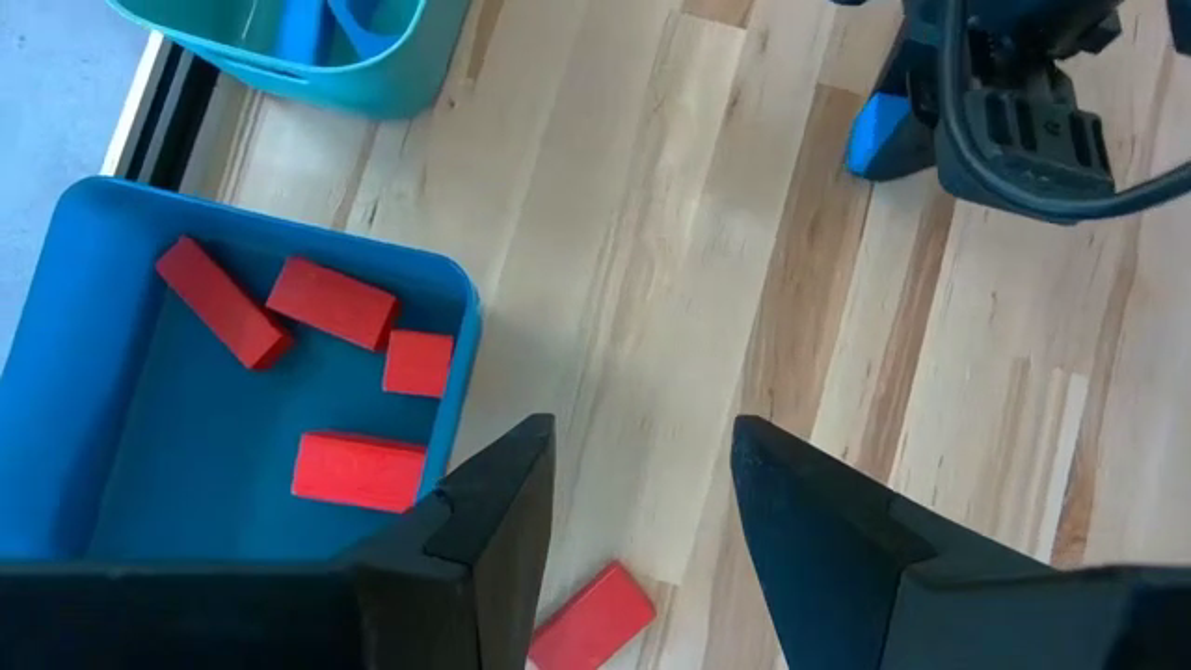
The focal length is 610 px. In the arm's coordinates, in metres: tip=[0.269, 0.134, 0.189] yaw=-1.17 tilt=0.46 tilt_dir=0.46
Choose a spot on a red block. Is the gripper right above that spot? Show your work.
Red block: pixel (242, 324)
Going straight down, the gripper lands at: (634, 423)
Error right in the image ≈ -0.193 m
Error up in the image ≈ 0.049 m
Image right, in the arm's axes = (cos(yaw), sin(yaw)) = (cos(-1.17), sin(-1.17)) = (0.390, -0.921)
Image up, in the arm's axes = (-sin(yaw), cos(yaw)) = (0.921, 0.390)
Move = error right × image right + error up × image up = -0.193 × (0.390, -0.921) + 0.049 × (0.921, 0.390) = (-0.030, 0.197) m
Goal = tip + move = (0.269, 0.134) + (-0.030, 0.197) = (0.239, 0.331) m
Length of the move = √((-0.030)² + 0.197²) = 0.199 m
Lined up (within 0.02 m)? 0.199 ≥ 0.02, so no
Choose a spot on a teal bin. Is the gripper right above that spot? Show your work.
Teal bin: pixel (382, 86)
Going straight down, the gripper lands at: (634, 423)
Error right in the image ≈ -0.112 m
Error up in the image ≈ 0.151 m
Image right, in the arm's axes = (cos(yaw), sin(yaw)) = (cos(-1.17), sin(-1.17)) = (0.390, -0.921)
Image up, in the arm's axes = (-sin(yaw), cos(yaw)) = (0.921, 0.390)
Move = error right × image right + error up × image up = -0.112 × (0.390, -0.921) + 0.151 × (0.921, 0.390) = (0.095, 0.162) m
Goal = tip + move = (0.269, 0.134) + (0.095, 0.162) = (0.364, 0.296) m
Length of the move = √(0.095² + 0.162²) = 0.188 m
Lined up (within 0.02 m)? 0.188 ≥ 0.02, so no
